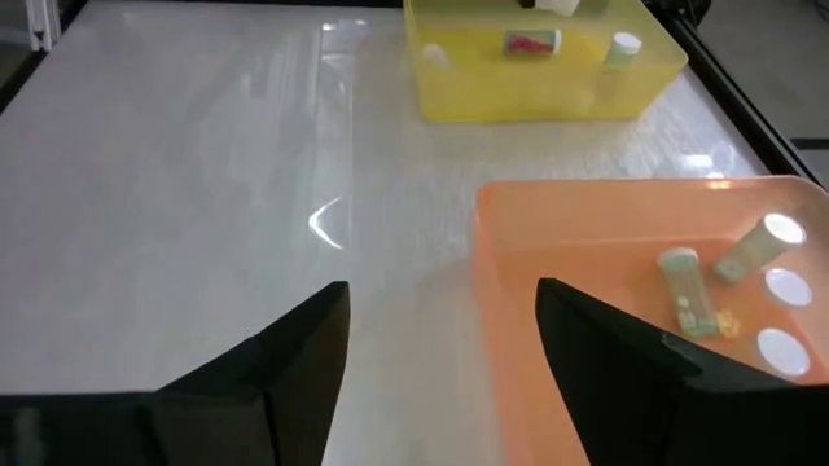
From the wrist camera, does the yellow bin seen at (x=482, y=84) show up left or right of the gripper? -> right
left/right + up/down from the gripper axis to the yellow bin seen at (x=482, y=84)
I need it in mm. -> right by 52 / up by 45
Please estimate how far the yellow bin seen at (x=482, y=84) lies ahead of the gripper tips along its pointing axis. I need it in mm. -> 309
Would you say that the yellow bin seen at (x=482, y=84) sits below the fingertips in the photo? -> no
